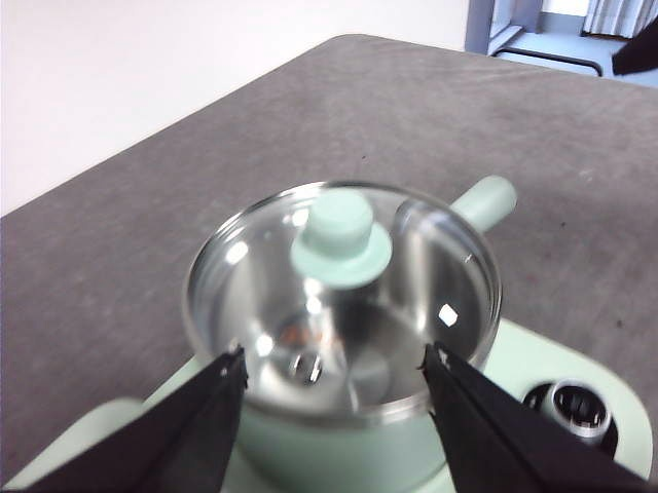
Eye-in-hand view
Point (492, 232) and point (376, 302): which is further from the camera?
Answer: Point (492, 232).
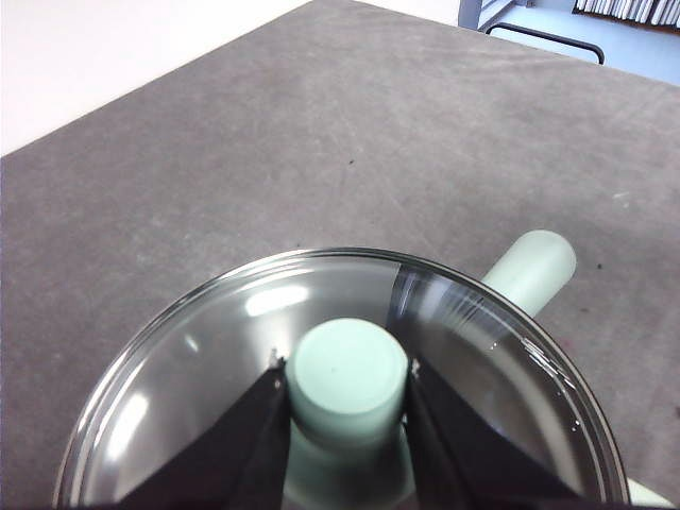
Point (78, 321) and point (146, 458): which is further from the camera?
Answer: Point (78, 321).
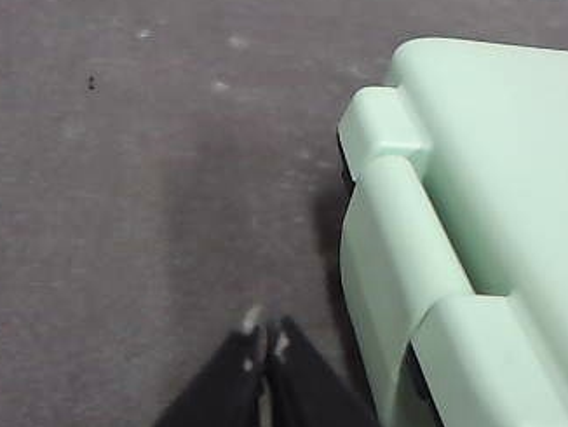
Point (462, 356) and point (486, 4): which is further from the camera?
Answer: Point (486, 4).
